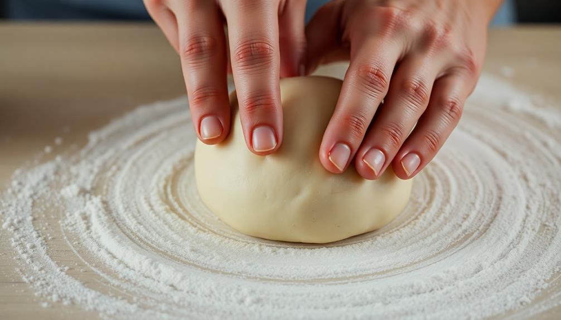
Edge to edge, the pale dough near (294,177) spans 110 mm.
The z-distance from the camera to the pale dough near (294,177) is 438 mm.
